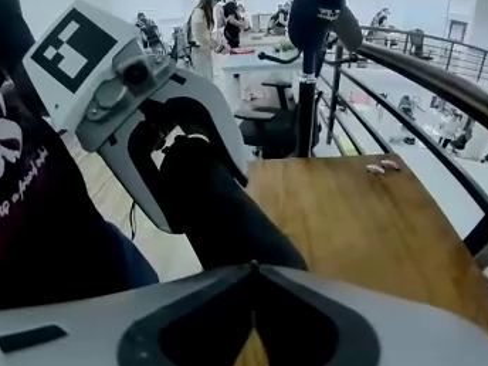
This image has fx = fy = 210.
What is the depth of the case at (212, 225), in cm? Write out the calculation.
Real span ≈ 5.3 cm
Edge pixels: (191, 242), (249, 196)
Span in the image = √((249 − 191)² + (242 − 196)²) = 74 px
Distance from the camera = focal length × real span ÷ span in the image = 210 × 5.3 ÷ 74 = 15.0 cm
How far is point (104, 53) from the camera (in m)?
0.131
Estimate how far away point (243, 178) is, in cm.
16.6
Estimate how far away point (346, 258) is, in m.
0.391
